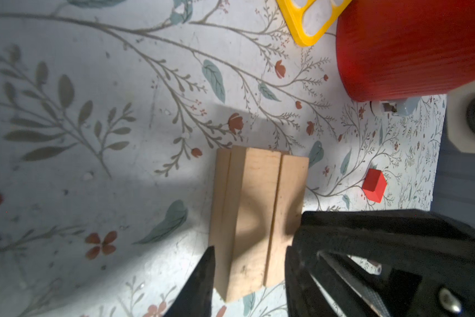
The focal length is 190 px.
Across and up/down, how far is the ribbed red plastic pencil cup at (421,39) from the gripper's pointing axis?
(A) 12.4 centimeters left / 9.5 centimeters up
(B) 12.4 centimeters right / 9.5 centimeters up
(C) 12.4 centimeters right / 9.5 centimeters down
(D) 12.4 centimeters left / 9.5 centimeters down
B
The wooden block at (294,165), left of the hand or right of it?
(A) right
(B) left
A
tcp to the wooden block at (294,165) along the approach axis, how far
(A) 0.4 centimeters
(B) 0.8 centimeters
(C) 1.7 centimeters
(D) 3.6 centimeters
D
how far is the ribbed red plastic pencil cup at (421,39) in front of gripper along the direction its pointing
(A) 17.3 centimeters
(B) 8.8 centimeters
B
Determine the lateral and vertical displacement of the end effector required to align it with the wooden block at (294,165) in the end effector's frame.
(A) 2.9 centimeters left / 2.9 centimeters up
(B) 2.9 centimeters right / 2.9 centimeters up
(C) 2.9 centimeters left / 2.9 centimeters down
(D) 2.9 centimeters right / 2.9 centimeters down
B
